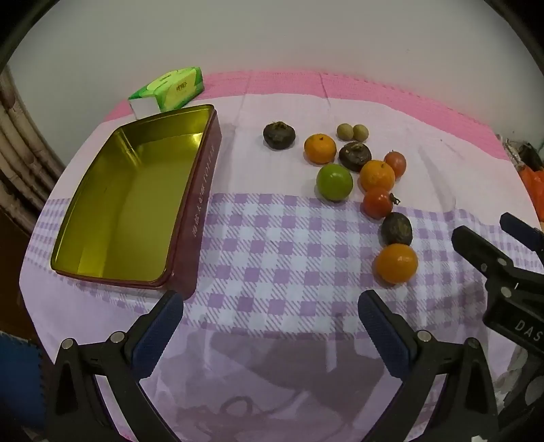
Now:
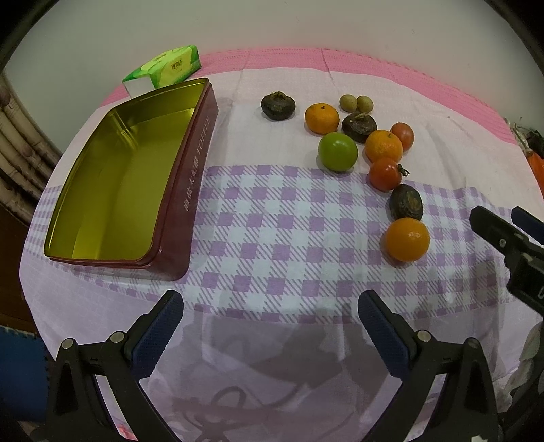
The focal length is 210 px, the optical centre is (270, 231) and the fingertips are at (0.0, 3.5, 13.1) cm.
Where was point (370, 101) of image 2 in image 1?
[365, 129]
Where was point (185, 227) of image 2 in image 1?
[193, 251]
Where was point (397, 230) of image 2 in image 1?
[387, 255]
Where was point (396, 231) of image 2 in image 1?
[386, 256]
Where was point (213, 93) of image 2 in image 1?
[217, 120]
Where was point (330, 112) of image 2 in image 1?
[328, 142]
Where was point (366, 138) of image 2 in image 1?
[360, 168]
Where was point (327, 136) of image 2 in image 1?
[325, 167]
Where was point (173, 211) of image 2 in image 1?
[183, 236]
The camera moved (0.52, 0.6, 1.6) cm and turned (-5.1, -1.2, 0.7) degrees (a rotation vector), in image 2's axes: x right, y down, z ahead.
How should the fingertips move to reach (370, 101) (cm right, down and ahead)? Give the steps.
Match in image 1: (365, 129)
Lens distortion: too large to triangulate
Estimated depth ≈ 21.6 cm
Right of the camera ≈ 13.2 cm
Down from the camera ≈ -17.3 cm
From the fingertips = (right, down, depth) − fingertips = (13.2, -17.3, 21.6) − (0.0, 3.5, 13.1) = (13.2, -20.8, 8.5) cm
If I closed now, would that point be between the fingertips? no
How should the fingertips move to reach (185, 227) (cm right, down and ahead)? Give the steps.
Match in image 1: (193, 251)
Lens distortion: too large to triangulate
Estimated depth ≈ 15.9 cm
Right of the camera ≈ -6.8 cm
Down from the camera ≈ -0.3 cm
From the fingertips = (right, down, depth) − fingertips = (-6.8, -0.3, 15.9) − (0.0, 3.5, 13.1) = (-6.8, -3.8, 2.8) cm
If I closed now, would that point be between the fingertips? no
